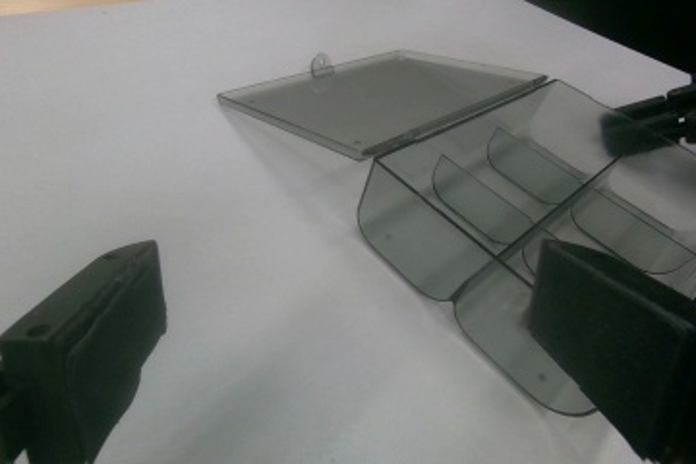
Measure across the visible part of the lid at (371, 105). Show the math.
Real size ~ 15.1 cm
Opposite edges: (243, 112), (504, 99)
Size in the image = sqrt((504 - 243)**2 + (112 - 99)**2) = 261 px
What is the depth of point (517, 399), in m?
0.164
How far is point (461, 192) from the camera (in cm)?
23.7
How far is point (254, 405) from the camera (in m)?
0.145
